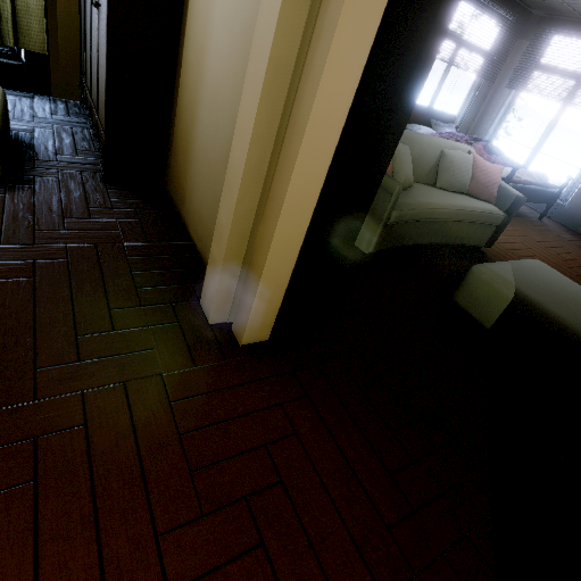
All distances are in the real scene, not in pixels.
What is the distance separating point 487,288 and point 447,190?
148cm

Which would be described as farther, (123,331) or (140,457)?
(123,331)

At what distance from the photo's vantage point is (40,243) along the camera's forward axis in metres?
1.96

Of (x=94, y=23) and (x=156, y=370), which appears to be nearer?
(x=156, y=370)

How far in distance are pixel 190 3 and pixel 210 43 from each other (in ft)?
1.58

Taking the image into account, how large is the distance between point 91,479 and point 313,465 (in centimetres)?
75

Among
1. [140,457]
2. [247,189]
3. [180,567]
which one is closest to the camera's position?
[180,567]

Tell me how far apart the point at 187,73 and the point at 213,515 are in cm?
237

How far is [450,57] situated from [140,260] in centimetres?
602

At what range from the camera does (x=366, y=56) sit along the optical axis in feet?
3.67

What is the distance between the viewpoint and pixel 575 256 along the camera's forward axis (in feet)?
15.5

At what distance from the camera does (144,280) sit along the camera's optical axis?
1.97 meters

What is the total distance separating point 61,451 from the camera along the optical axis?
123 centimetres

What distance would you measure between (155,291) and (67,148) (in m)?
1.93

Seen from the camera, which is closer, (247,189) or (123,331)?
(247,189)

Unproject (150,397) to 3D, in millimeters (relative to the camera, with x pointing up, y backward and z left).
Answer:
(-410, -1458, 542)

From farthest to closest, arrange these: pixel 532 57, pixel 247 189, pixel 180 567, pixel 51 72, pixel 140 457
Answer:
pixel 532 57 > pixel 51 72 > pixel 247 189 > pixel 140 457 > pixel 180 567

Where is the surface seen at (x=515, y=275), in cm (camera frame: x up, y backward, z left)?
(11, -251, -158)

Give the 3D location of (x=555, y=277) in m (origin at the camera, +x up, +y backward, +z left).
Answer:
(0.10, -2.71, -2.00)

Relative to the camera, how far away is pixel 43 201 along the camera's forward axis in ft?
7.46

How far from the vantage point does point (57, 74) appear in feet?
12.2

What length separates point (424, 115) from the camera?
6.28 m

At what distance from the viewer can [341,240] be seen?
176 centimetres
